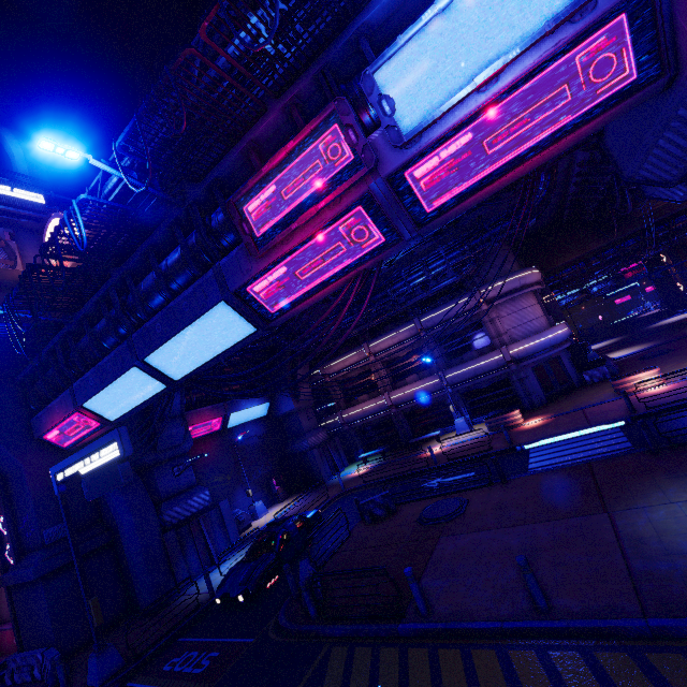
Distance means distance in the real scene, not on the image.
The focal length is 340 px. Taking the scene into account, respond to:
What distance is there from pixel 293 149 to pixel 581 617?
11079 mm

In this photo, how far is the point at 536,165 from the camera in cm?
693

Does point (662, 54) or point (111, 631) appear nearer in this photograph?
point (662, 54)

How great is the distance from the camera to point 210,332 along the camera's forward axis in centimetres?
1071

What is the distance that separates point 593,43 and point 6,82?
59487mm

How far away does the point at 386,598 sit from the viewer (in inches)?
376

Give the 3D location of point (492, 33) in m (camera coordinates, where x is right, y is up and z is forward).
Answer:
(2.45, 5.11, 5.67)

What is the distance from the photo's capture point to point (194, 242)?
1027 cm

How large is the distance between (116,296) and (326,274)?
327 inches

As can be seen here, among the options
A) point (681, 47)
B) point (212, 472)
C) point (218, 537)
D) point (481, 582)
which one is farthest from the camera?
point (212, 472)

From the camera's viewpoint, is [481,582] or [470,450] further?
[470,450]

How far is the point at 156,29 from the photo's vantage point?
143 feet

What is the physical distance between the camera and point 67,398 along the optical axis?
14.6m

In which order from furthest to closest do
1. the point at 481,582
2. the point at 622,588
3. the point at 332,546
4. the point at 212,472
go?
the point at 212,472
the point at 332,546
the point at 481,582
the point at 622,588

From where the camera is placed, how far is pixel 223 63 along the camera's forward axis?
1595 centimetres

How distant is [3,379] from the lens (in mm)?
16453

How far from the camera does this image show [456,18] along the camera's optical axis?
5.83 metres

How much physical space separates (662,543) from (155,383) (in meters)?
15.2

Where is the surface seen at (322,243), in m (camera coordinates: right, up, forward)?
(-0.51, 2.43, 8.31)

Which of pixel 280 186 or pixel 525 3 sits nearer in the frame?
pixel 525 3

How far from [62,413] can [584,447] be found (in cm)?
2254

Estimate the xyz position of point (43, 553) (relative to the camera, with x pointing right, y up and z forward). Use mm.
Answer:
(-13286, -9293, 15211)

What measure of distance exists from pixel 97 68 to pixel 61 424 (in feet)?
177
